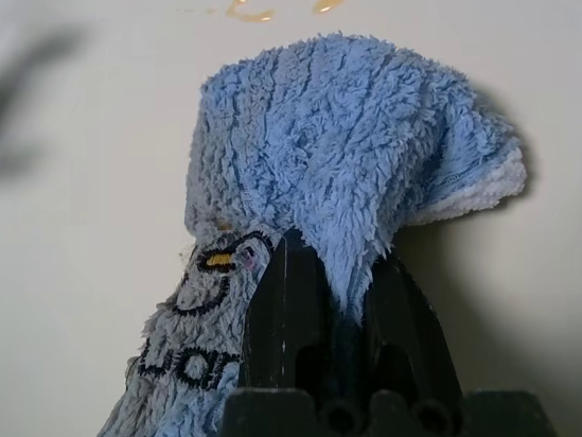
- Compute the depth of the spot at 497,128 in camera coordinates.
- About 10.6 cm
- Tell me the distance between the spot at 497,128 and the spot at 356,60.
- About 4.1 cm
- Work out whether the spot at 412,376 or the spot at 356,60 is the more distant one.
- The spot at 356,60
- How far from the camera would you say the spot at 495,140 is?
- About 10.5 cm
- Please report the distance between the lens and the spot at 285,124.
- About 11.7 cm
